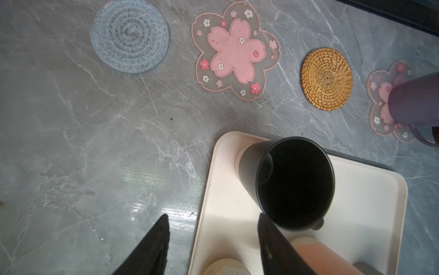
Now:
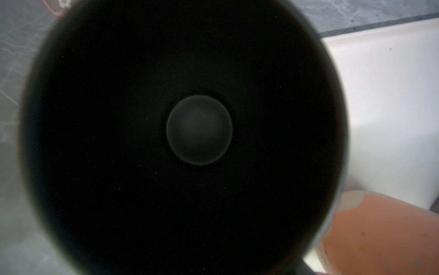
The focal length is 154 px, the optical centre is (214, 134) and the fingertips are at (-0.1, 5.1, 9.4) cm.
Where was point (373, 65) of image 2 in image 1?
[338, 174]
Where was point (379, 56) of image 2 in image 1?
[341, 171]
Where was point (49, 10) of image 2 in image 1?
[196, 79]
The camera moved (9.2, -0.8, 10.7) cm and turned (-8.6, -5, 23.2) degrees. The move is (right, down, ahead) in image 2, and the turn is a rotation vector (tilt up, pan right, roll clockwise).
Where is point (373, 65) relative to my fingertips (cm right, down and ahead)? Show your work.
In image 1: (338, 174)
Lens distortion: small, but non-square pixels can throw off triangulation
Depth ≈ 15.1 cm
Right of the camera ≈ 15.7 cm
Down from the camera ≈ -6.3 cm
From the fingertips = (right, down, depth) − fingertips = (15.7, -6.3, 15.1) − (-0.1, 5.1, 9.4) = (15.8, -11.4, 5.7) cm
Between the fingers? no
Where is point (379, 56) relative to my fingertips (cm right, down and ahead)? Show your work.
In image 1: (341, 171)
Lens distortion: small, but non-square pixels can throw off triangulation
Depth ≈ 15.1 cm
Right of the camera ≈ 16.3 cm
Down from the camera ≈ -7.2 cm
From the fingertips = (right, down, depth) − fingertips = (16.3, -7.2, 15.1) − (-0.1, 5.1, 9.4) = (16.4, -12.3, 5.7) cm
Between the fingers? no
